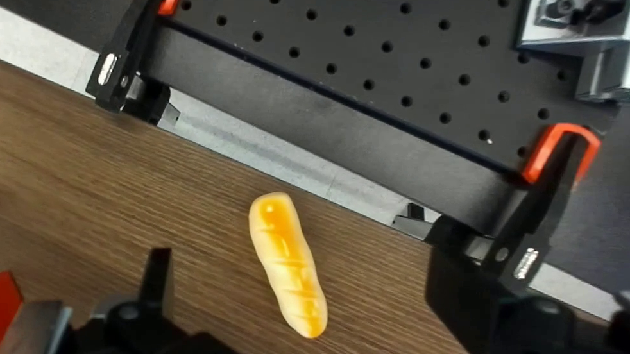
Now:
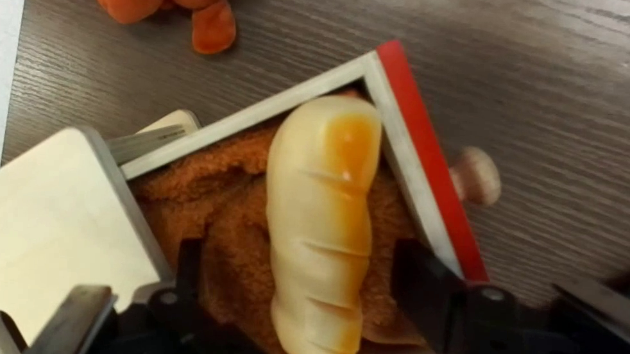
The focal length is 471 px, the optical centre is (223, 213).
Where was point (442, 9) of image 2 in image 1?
[75, 245]
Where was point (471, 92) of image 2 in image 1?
[93, 293]
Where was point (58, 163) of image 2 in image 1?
out of view
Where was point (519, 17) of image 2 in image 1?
[115, 255]
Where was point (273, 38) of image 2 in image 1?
out of view
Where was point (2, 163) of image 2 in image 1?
out of view
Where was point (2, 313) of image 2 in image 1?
out of view
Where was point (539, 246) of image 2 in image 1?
out of view
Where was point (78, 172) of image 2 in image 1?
out of view
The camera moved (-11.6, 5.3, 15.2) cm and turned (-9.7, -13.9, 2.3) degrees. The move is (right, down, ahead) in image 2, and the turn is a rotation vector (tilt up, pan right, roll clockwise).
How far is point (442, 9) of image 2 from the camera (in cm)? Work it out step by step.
Match in image 1: (75, 245)
Lens distortion: small
With the camera's turn undone = (75, 245) rotated by (9.7, 13.9, -2.3) degrees = (194, 168)
Shift in x = 194 - 442 = -248 px
Pixels from centre = 194 - 223 = -29 px
Depth = (focal length * move right - pixels from centre * move ahead) / shift = (471 * (-11.6) - (-29) * 15.2) / (-248) = (-5463.6 - (-440.8)) / (-248) = -5022.8 / (-248) = 20.3 cm
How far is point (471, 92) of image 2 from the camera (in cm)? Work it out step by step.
Match in image 1: (93, 293)
Lens distortion: small
With the camera's turn undone = (93, 293) rotated by (9.7, 13.9, -2.3) degrees = (213, 213)
Shift in x = 213 - 471 = -258 px
Pixels from centre = 213 - 223 = -10 px
Depth = (focal length * move right - pixels from centre * move ahead) / shift = (471 * (-11.6) - (-10) * 15.2) / (-258) = (-5463.6 - (-152)) / (-258) = -5311.6 / (-258) = 20.6 cm
